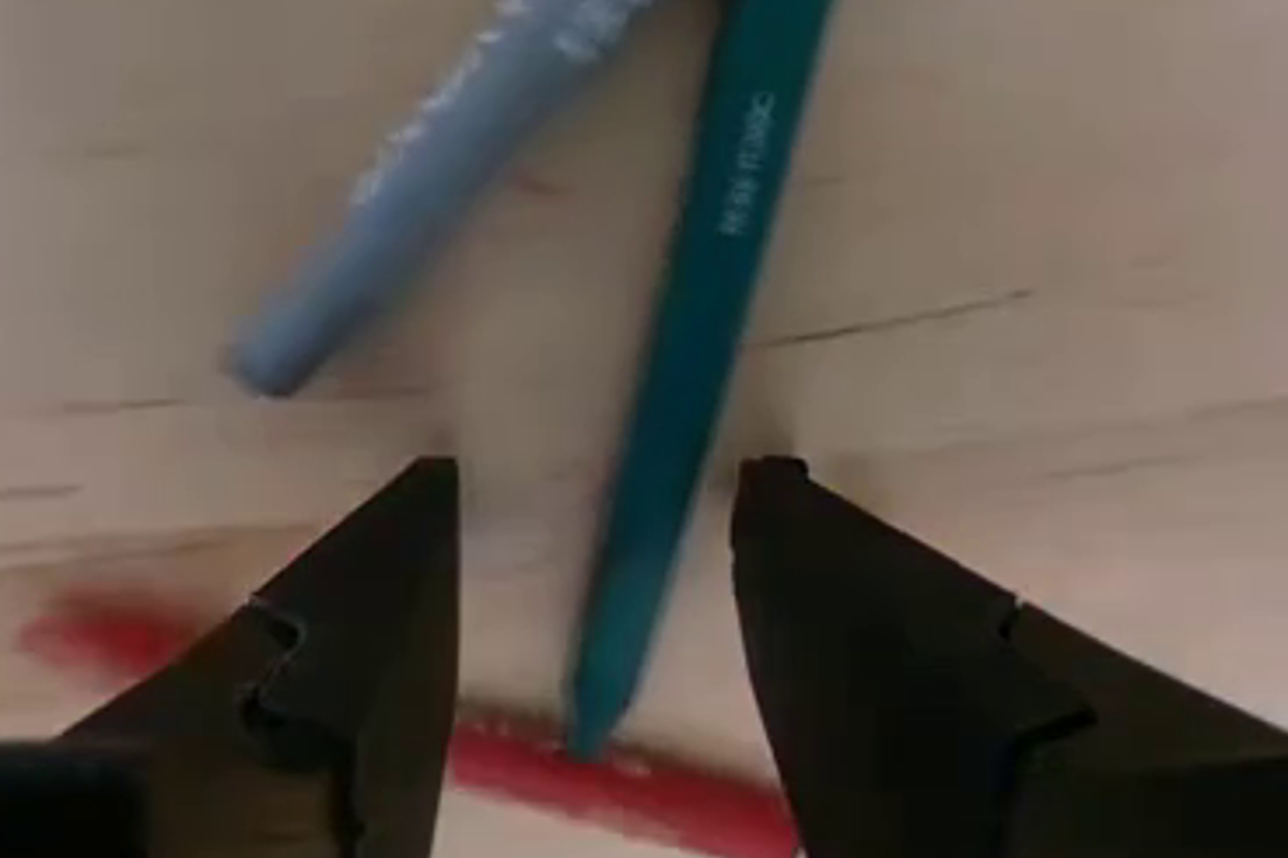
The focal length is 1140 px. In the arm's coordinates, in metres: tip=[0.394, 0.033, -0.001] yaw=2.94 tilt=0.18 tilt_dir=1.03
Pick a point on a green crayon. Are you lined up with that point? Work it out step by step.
Green crayon: pixel (705, 309)
Going straight down, the gripper lands at: (610, 503)
Gap right in the image ≈ 0.007 m
Gap up in the image ≈ 0.022 m
Image right, in the arm's axes = (cos(yaw), sin(yaw)) = (cos(2.94), sin(2.94)) = (-0.980, 0.200)
Image up, in the arm's axes = (-sin(yaw), cos(yaw)) = (-0.200, -0.980)
Move = gap right × image right + gap up × image up = 0.007 × (-0.980, 0.200) + 0.022 × (-0.200, -0.980) = (-0.011, -0.020) m
New position = tip + move = (0.394, 0.033) + (-0.011, -0.020) = (0.383, 0.013) m
Distance to move = √((-0.011)² + (-0.020)²) = 0.023 m
Lined up (within 0.02 m)? 0.023 ≥ 0.02, so no
